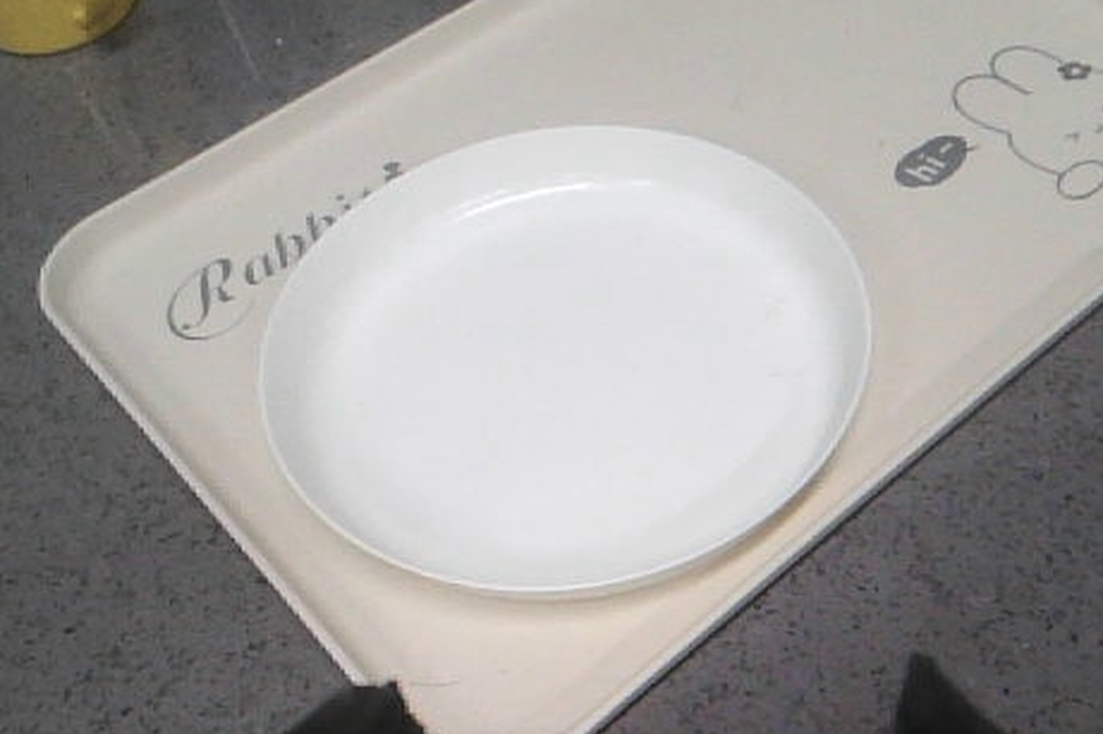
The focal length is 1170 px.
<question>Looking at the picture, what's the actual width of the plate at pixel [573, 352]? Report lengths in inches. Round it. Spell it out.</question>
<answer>seven inches</answer>
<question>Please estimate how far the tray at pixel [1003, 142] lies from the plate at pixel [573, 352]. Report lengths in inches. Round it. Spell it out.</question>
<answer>seven inches</answer>
